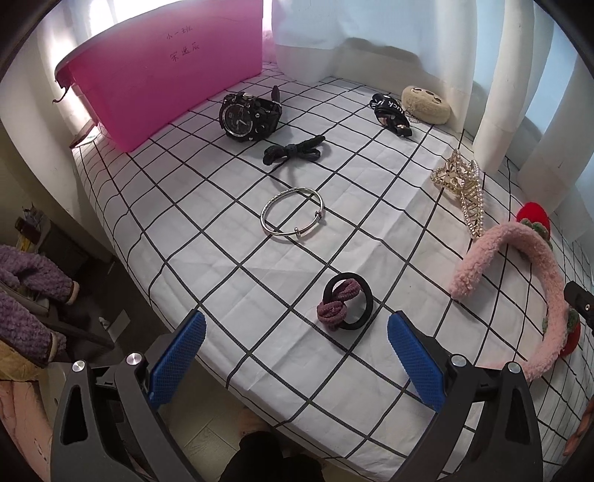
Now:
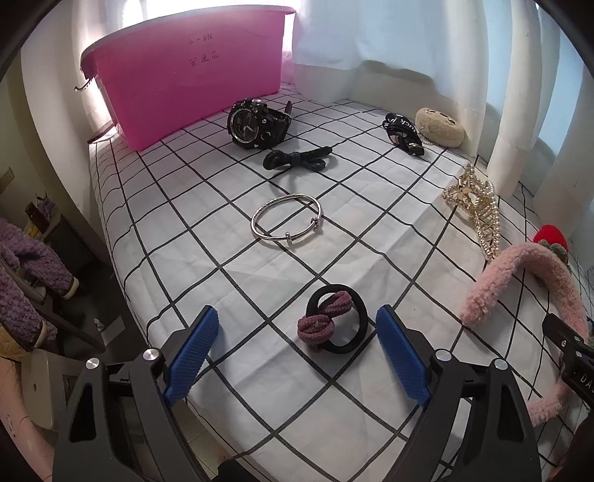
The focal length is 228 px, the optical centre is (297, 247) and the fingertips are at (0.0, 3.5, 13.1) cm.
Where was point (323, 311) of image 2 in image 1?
[337, 298]
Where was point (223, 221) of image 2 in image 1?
[234, 220]
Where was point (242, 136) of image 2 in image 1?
[236, 130]
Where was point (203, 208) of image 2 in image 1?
[211, 208]
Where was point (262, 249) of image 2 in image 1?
[275, 245]
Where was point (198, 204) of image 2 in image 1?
[205, 205]
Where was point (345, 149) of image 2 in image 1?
[336, 135]
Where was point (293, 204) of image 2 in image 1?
[296, 197]
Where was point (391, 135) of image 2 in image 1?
[380, 117]
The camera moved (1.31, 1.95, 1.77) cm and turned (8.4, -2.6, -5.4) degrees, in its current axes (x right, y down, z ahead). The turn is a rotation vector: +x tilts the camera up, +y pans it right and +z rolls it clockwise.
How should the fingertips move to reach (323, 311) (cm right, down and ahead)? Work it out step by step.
In image 1: (337, 298)
Lens distortion: small
Without the rotation = (337, 298) rotated by (-8.4, 2.6, 5.4) degrees = (343, 339)
Parallax in y = 339 - 311 = 28 px
Pixels from centre = 339 - 247 = 92 px
Depth = (focal length * move down - pixels from centre * move ahead) / parallax = (228 * 1.95 - 92 * 1.77) / 28 = (444.6 - 162.84) / 28 = 281.76 / 28 = 10.1 cm
Right of the camera = (x - centre x) * depth / focal length = (323 - 297) * 10.1 / 228 = 1.2 cm
Down from the camera = (y - centre y) * depth / focal length = (311 - 247) * 10.1 / 228 = 2.8 cm
From the fingertips = (right, down, depth) - fingertips = (1.2, 2.8, 10.1) - (0.0, 3.5, 13.1) = (1.2, -0.7, -3.0) cm
Between the fingers? maybe
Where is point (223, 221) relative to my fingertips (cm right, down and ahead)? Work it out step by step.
In image 1: (234, 220)
Lens distortion: small
Without the rotation = (234, 220) rotated by (-8.4, 2.6, 5.4) degrees = (247, 248)
Parallax in y = 248 - 221 = 27 px
Pixels from centre = 248 - 247 = 1 px
Depth = (focal length * move down - pixels from centre * move ahead) / parallax = (228 * 1.95 - 1 * 1.77) / 27 = (444.6 - 1.77) / 27 = 442.83 / 27 = 16.4 cm
Right of the camera: about -5.5 cm
Down from the camera: about -2.0 cm
From the fingertips = (right, down, depth) - fingertips = (-5.5, -2.0, 16.4) - (0.0, 3.5, 13.1) = (-5.5, -5.5, 3.3) cm
Between the fingers? no
